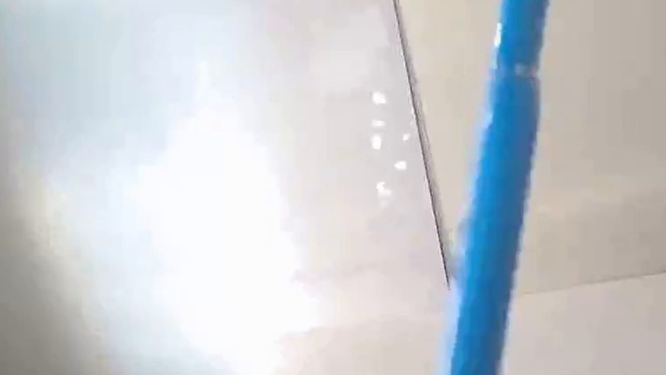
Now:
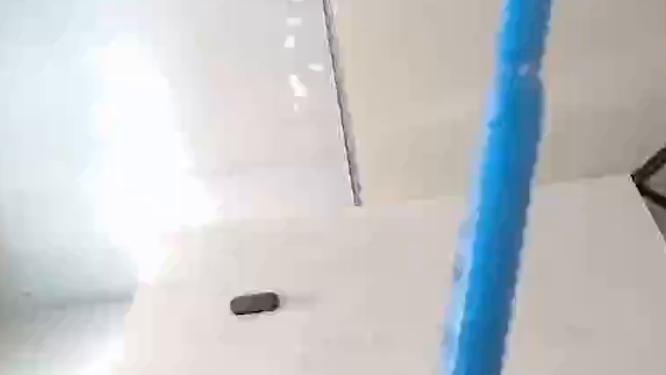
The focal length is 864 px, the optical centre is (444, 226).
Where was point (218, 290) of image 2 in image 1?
out of view
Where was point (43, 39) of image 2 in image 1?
[147, 155]
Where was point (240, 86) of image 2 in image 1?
[336, 193]
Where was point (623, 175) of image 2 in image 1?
out of view
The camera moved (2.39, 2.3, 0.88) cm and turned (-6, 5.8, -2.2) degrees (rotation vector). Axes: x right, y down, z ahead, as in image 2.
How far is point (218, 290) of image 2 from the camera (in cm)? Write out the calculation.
Match in image 1: out of view, so can't triangulate
Estimated depth ≈ 233.7 cm
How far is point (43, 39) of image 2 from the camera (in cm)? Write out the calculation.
Match in image 1: (147, 155)
Lens distortion: too large to triangulate
Estimated depth ≈ 247.8 cm
